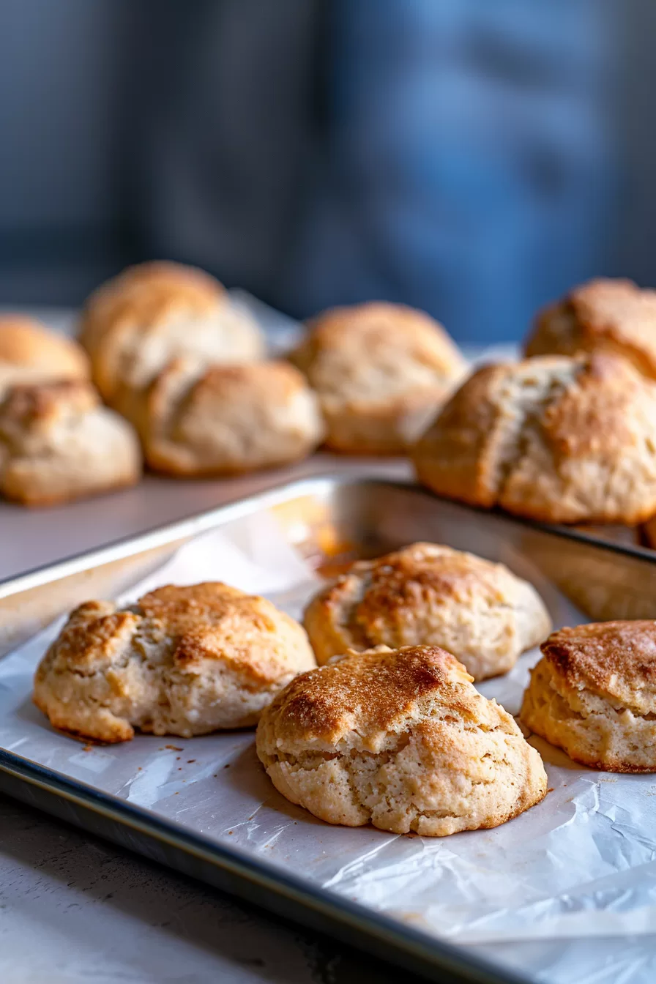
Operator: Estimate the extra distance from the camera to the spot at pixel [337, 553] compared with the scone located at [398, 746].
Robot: The depth gap between the scone located at [398, 746] and the farther spot at pixel [337, 553] is 19.1 centimeters.
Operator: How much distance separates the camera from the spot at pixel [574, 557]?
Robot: Along the camera's viewing axis, the spot at pixel [574, 557] is 54.9 centimeters out.
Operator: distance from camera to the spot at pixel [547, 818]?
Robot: The scene depth at the spot at pixel [547, 818] is 41.3 centimeters.
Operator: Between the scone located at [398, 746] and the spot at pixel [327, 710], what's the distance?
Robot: The straight-line distance between the scone located at [398, 746] and the spot at pixel [327, 710] is 2.1 centimeters.
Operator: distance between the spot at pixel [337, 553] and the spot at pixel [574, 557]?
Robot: The segment joining the spot at pixel [337, 553] and the spot at pixel [574, 557] has a length of 10.0 centimeters.
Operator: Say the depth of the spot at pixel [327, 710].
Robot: The spot at pixel [327, 710] lies at roughly 41.7 centimeters from the camera.
